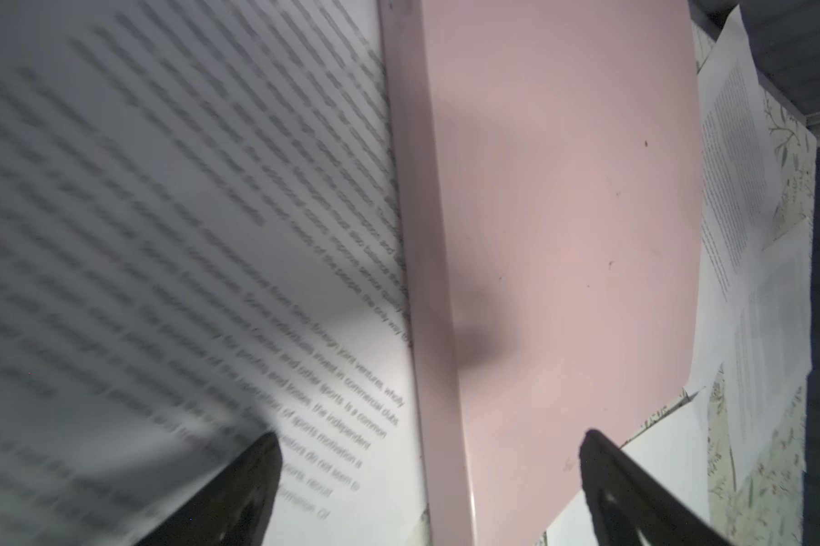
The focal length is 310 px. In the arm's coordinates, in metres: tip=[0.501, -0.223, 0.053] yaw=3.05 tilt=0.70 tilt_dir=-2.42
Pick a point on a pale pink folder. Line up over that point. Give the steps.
Pale pink folder: pixel (546, 110)
Where the gripper would land: (388, 412)
Error right in the picture ≈ 0.052 m
Error up in the picture ≈ 0.111 m
Picture right, in the arm's axes = (cos(yaw), sin(yaw)) = (cos(3.05), sin(3.05)) = (-0.996, 0.091)
Picture up, in the arm's axes = (-sin(yaw), cos(yaw)) = (-0.091, -0.996)
Move = error right · picture right + error up · picture up = 0.052 · (-0.996, 0.091) + 0.111 · (-0.091, -0.996) = (-0.062, -0.106) m
Target = tip + move = (0.501, -0.223) + (-0.062, -0.106) = (0.439, -0.329) m
Length of the move = √((-0.062)² + (-0.106)²) = 0.123 m
Already lined up (within 0.02 m)? 0.123 ≥ 0.02, so no
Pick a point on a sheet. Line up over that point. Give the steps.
Sheet: pixel (200, 315)
Where the gripper would land: (388, 412)
Error right in the picture ≈ -0.060 m
Error up in the picture ≈ 0.040 m
Picture right, in the arm's axes = (cos(yaw), sin(yaw)) = (cos(3.05), sin(3.05)) = (-0.996, 0.091)
Picture up, in the arm's axes = (-sin(yaw), cos(yaw)) = (-0.091, -0.996)
Move = error right · picture right + error up · picture up = -0.060 · (-0.996, 0.091) + 0.040 · (-0.091, -0.996) = (0.056, -0.045) m
Target = tip + move = (0.501, -0.223) + (0.056, -0.045) = (0.557, -0.268) m
Length of the move = √(0.056² + (-0.045)²) = 0.072 m
Already lined up (within 0.02 m)? 0.072 ≥ 0.02, so no
